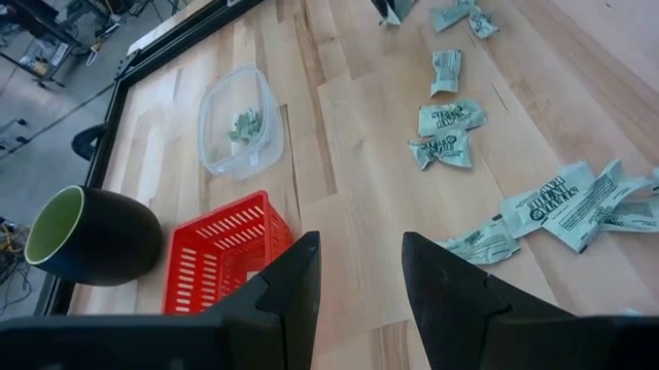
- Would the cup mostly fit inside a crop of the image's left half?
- Yes.
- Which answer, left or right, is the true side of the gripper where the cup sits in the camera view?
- Left.
